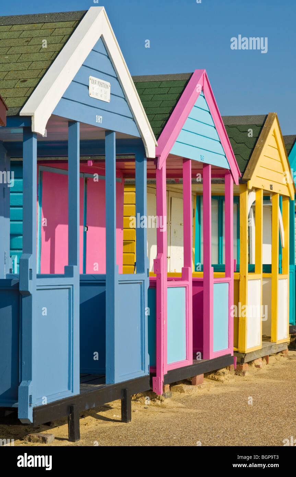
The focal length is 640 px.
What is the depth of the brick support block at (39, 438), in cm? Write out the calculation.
Edge pixels: (24, 436), (54, 439)
Actual size ≈ 27.1 cm
Size in the image = √((54 − 24)² + (439 − 436)²) = 30 px
Depth = focal length × actual size ÷ size in the image = 640 × 27.1 ÷ 30 = 578.1 cm
